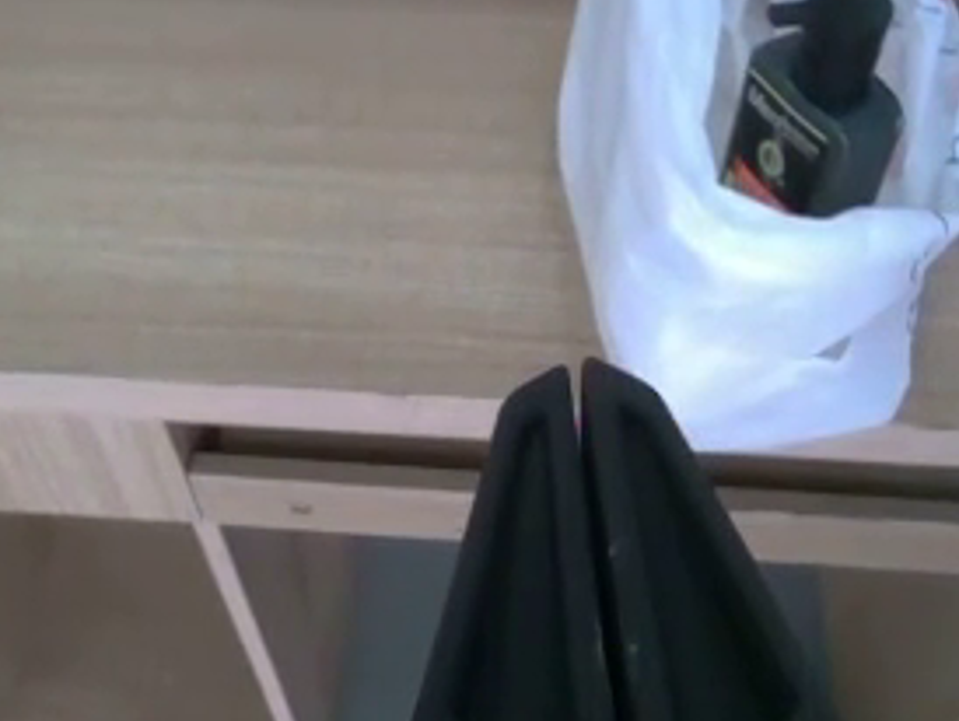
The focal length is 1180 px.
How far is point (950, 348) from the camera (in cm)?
51.8
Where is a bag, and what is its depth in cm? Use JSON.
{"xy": [754, 299], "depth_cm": 40.5}
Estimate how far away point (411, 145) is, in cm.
58.9
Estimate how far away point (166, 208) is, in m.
0.562
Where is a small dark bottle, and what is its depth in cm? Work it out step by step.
Pixel: (817, 124)
Opposite edges: (745, 77), (902, 115)
Apparent size = √((902 - 745)² + (115 - 77)²) = 162 px
Actual size ≈ 6.4 cm
Distance = focal length · actual size / apparent size = 1180 · 6.4 / 162 = 46.6 cm
